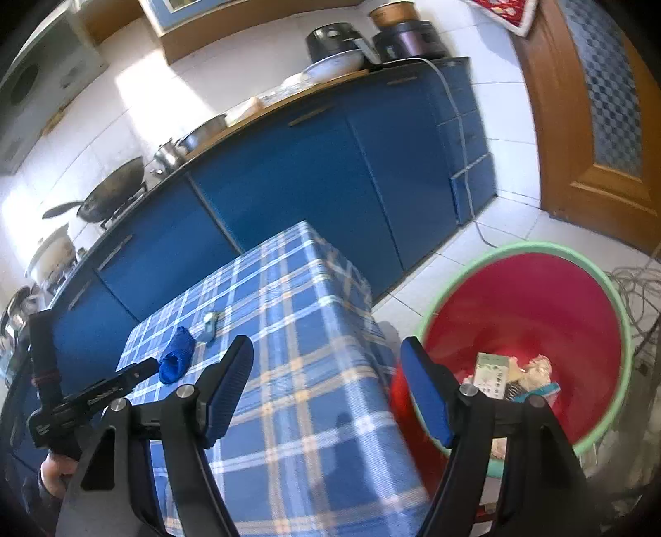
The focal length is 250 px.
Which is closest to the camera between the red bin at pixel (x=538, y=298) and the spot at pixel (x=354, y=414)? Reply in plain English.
Weighing the red bin at pixel (x=538, y=298) against the spot at pixel (x=354, y=414) for camera distance, the nearer is the spot at pixel (x=354, y=414).
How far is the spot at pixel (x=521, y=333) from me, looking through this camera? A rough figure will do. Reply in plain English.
The range from the camera to the spot at pixel (x=521, y=333) is 31 centimetres.
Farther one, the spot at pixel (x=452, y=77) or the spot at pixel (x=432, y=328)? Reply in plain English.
From the camera's viewpoint, the farther of the spot at pixel (x=452, y=77) and the spot at pixel (x=432, y=328) is the spot at pixel (x=452, y=77).
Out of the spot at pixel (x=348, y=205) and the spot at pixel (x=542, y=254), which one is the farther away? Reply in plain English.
Between the spot at pixel (x=348, y=205) and the spot at pixel (x=542, y=254), the one lying at greater depth is the spot at pixel (x=348, y=205).
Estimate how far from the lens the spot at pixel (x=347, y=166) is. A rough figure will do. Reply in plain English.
Seen from the camera, the spot at pixel (x=347, y=166) lies at a depth of 72 centimetres.
